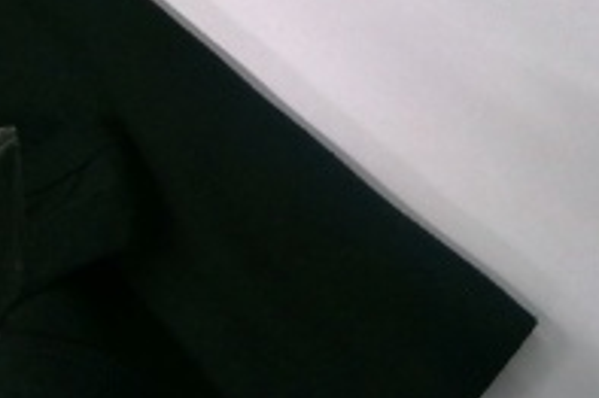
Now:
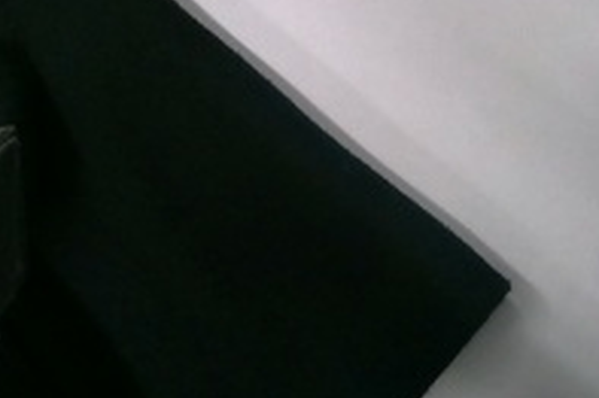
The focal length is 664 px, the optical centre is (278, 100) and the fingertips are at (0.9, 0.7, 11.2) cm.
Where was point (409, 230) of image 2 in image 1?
[451, 275]
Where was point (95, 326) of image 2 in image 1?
[191, 357]
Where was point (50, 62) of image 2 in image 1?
[142, 134]
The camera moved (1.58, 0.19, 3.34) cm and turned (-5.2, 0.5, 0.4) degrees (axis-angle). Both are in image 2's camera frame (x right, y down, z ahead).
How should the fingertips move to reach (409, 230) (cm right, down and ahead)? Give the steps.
In image 1: (451, 275)
Lens distortion: small
Without the rotation = (451, 275) rotated by (5.2, -0.5, -0.4) degrees = (443, 210)
Disparity in x = 443 - 409 = 34 px
Pixels from centre = 443 - 278 = 165 px
Depth = (focal length * move right - pixels from centre * move ahead) / disparity = (664 * 1.58 - 165 * 3.34) / 34 = (1049.12 - 551.1) / 34 = 498.02 / 34 = 14.6 cm
Right of the camera = (x - centre x) * depth / focal length = (409 - 278) * 14.6 / 664 = 2.9 cm
Down from the camera = (y - centre y) * depth / focal length = (230 - 100) * 14.6 / 664 = 2.9 cm
From the fingertips = (right, down, depth) - fingertips = (2.9, 2.9, 14.6) - (0.9, 0.7, 11.2) = (2.0, 2.2, 3.4) cm
Is that point where the fingertips would close? no
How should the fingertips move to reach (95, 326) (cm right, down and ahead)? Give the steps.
In image 1: (191, 357)
Lens distortion: small
Without the rotation = (191, 357) rotated by (5.2, -0.5, -0.4) degrees = (189, 291)
Disparity in x = 189 - 95 = 94 px
Pixels from centre = 189 - 278 = -89 px
Depth = (focal length * move right - pixels from centre * move ahead) / disparity = (664 * 1.58 - (-89) * 3.34) / 94 = (1049.12 - (-297.26)) / 94 = 1346.38 / 94 = 14.3 cm
Right of the camera = (x - centre x) * depth / focal length = (95 - 278) * 14.3 / 664 = -3.9 cm
Down from the camera = (y - centre y) * depth / focal length = (326 - 100) * 14.3 / 664 = 4.9 cm
From the fingertips = (right, down, depth) - fingertips = (-3.9, 4.9, 14.3) - (0.9, 0.7, 11.2) = (-4.8, 4.2, 3.1) cm
Is that point where the fingertips would close? no
